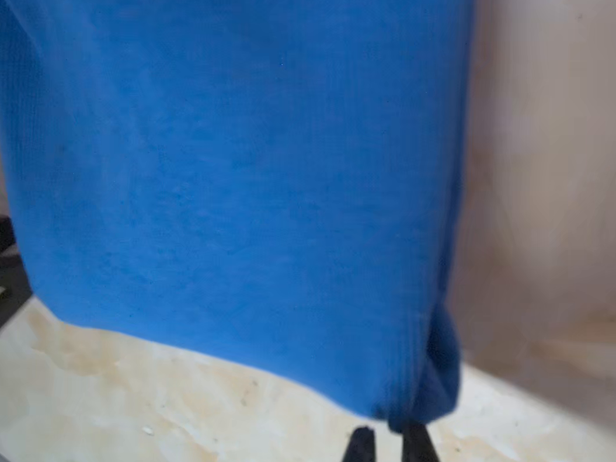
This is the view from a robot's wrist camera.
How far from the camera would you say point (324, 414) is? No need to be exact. Around 6 inches.
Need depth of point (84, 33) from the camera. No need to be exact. Roughly 5 inches from the viewpoint.
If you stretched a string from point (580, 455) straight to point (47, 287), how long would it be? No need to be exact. My estimate is 8 inches.
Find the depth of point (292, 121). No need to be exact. Roughly 4 inches.
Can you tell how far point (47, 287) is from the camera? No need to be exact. I'd say 7 inches.
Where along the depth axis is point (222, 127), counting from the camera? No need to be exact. It's about 4 inches away.
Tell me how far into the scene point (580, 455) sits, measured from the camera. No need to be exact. 4 inches from the camera.
